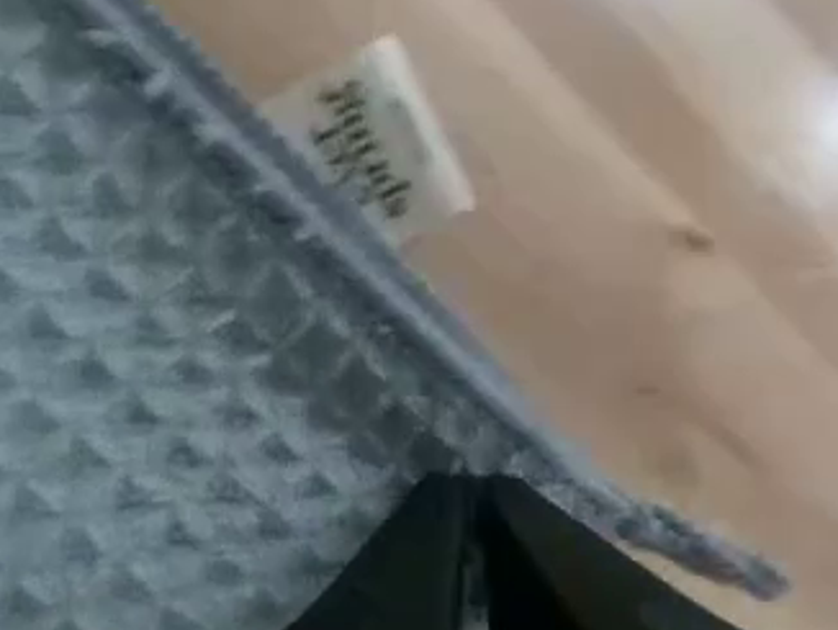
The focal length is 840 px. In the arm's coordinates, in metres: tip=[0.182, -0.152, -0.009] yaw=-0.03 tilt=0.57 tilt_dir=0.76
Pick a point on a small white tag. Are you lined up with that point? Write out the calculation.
Small white tag: pixel (353, 117)
Where the gripper would land: (448, 501)
Gap right in the picture ≈ -0.015 m
Gap up in the picture ≈ 0.052 m
Picture right, in the arm's axes = (cos(yaw), sin(yaw)) = (cos(-0.03), sin(-0.03)) = (1.000, -0.030)
Picture up, in the arm's axes = (-sin(yaw), cos(yaw)) = (0.030, 1.000)
Move = gap right × picture right + gap up × picture up = -0.015 × (1.000, -0.030) + 0.052 × (0.030, 1.000) = (-0.013, 0.052) m
New position = tip + move = (0.182, -0.152) + (-0.013, 0.052) = (0.169, -0.100) m
Distance to move = √((-0.013)² + 0.052²) = 0.054 m
Lined up (within 0.02 m)? 0.054 ≥ 0.02, so no
